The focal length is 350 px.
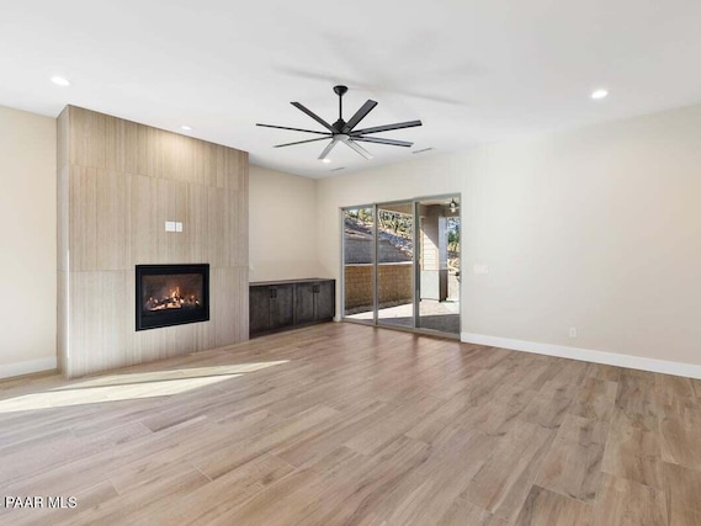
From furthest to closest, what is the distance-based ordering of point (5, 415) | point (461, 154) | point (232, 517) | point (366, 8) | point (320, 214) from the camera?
point (320, 214)
point (461, 154)
point (5, 415)
point (366, 8)
point (232, 517)

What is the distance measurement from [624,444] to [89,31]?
194 inches

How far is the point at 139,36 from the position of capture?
8.82 feet

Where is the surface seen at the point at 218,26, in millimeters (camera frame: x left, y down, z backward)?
(968, -1736, -2585)

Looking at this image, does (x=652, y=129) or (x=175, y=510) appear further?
(x=652, y=129)

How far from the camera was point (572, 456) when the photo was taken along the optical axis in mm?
2363

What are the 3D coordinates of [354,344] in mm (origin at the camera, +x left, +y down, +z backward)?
(-56, 1240, -5379)

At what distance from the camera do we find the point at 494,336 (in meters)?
5.27

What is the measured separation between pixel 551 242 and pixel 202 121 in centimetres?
482

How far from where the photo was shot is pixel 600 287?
4439 millimetres

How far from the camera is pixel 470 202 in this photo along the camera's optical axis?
217 inches

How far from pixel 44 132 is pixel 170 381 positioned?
132 inches

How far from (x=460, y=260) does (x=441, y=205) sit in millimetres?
1028

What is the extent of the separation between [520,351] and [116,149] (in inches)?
232

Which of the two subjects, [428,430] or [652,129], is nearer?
[428,430]

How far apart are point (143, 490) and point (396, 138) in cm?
468

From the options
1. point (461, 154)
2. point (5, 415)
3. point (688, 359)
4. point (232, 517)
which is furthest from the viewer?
point (461, 154)

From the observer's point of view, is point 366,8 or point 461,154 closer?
point 366,8

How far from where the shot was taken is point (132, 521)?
1.77 meters

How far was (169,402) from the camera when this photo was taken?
3.26m

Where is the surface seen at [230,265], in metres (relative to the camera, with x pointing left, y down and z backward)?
(1.84, 0.04, -5.42)

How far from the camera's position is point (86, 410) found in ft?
10.1

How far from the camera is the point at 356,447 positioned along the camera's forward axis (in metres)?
2.47
